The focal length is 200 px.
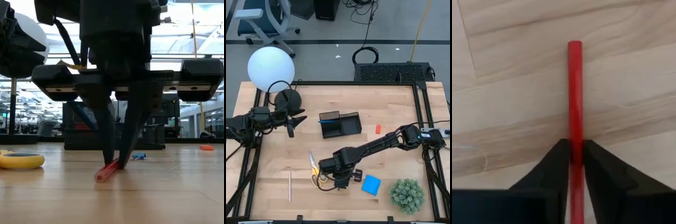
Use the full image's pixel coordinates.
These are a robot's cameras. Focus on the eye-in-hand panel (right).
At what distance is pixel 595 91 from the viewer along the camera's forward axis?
0.338ft

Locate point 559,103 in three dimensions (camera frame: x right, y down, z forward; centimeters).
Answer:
(-0.3, -0.4, 10.3)

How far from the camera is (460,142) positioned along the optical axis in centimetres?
10.4

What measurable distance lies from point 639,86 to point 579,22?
0.144 ft

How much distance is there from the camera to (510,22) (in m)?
0.098

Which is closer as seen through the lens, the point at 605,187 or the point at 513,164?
the point at 605,187

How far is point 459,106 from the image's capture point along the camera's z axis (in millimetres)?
101

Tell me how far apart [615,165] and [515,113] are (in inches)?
2.18

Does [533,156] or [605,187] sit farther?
[533,156]

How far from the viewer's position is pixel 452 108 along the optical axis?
3.99 inches

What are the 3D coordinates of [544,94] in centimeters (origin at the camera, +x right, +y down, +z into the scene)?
(-1.0, -0.9, 10.2)

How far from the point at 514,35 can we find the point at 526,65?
0.050 feet

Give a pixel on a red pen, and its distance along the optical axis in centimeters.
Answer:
(574,93), 10.0 centimeters

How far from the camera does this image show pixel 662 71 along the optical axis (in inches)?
4.06

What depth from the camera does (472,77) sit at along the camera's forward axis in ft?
0.328

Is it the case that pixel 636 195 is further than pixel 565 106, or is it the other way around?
pixel 565 106

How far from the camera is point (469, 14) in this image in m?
0.097

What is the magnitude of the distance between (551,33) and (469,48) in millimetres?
42
